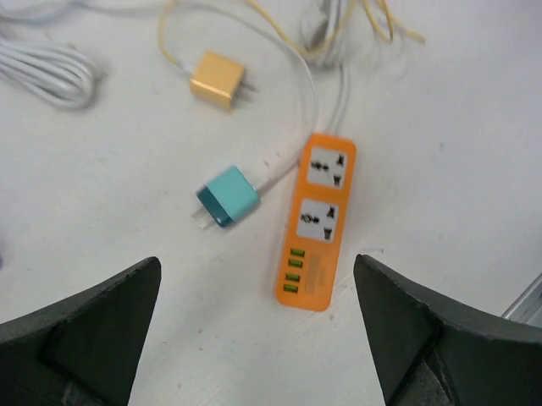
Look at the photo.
Give the pixel coordinates of the orange power strip.
=> 318,222
What distance is the teal plug from the camera at? Use a full sentence.
=> The camera depth at the teal plug is 28.3 cm.
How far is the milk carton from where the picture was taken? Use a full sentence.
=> The camera can't see the milk carton from here.
Tell me the distance from the camera to point 220,179. Use a full sentence.
=> The camera is separated from point 220,179 by 28.4 cm.
